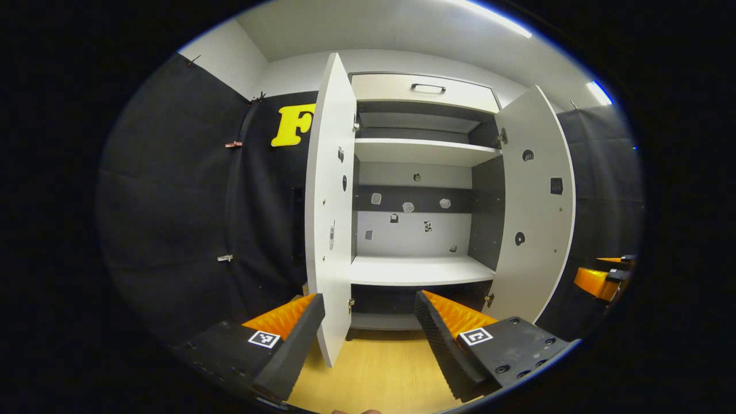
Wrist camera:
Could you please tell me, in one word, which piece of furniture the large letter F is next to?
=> Cabinet
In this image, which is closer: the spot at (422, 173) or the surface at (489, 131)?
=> the surface at (489, 131)
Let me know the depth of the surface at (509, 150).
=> 8.8 cm
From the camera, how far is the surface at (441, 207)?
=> 16.5 cm
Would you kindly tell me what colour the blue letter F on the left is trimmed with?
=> The letter F is yellow, not blue.
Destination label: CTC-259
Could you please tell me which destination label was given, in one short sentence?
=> The destination label is CTC-259.
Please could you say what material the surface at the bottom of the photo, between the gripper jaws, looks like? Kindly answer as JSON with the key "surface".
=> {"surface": "light wood"}
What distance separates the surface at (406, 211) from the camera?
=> 16.7 cm
